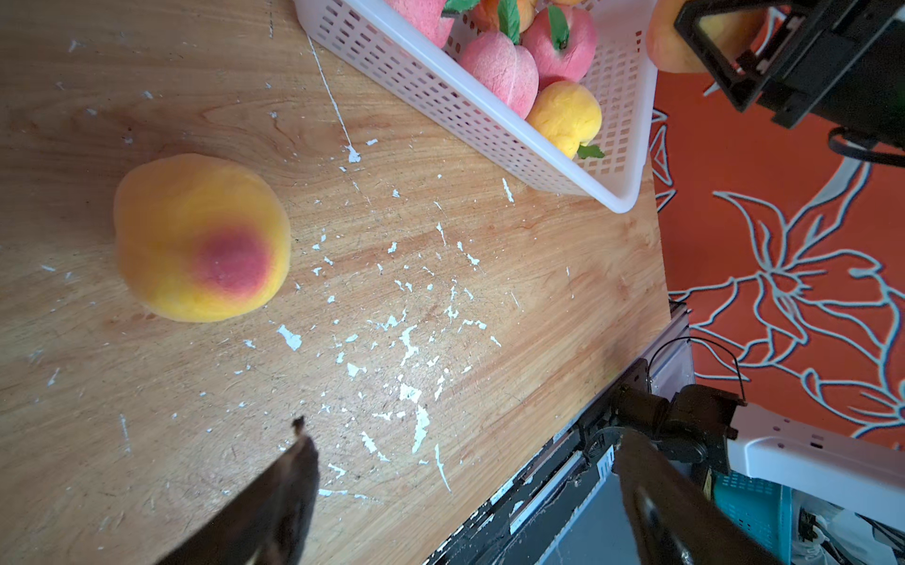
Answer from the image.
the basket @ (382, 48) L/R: left
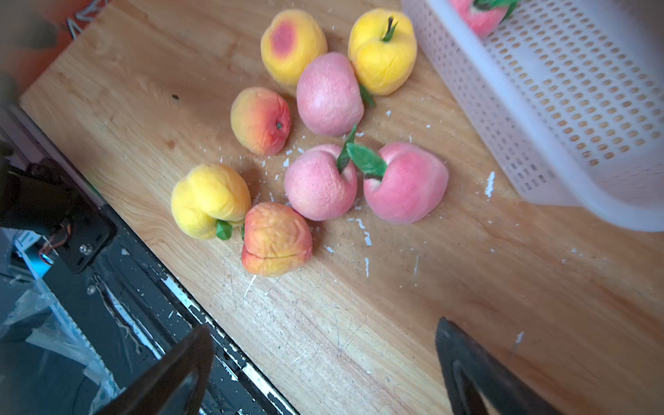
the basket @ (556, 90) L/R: right
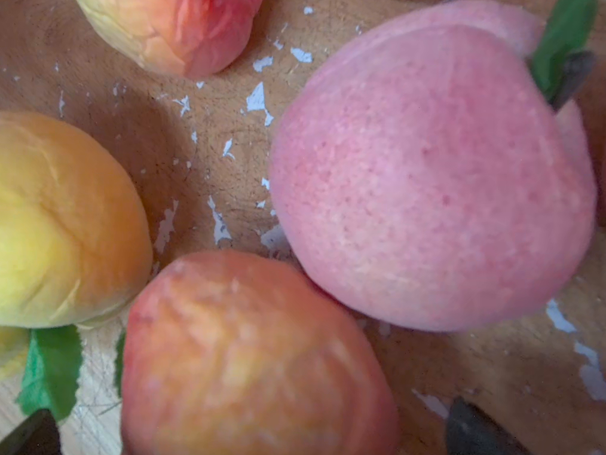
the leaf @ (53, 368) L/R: left
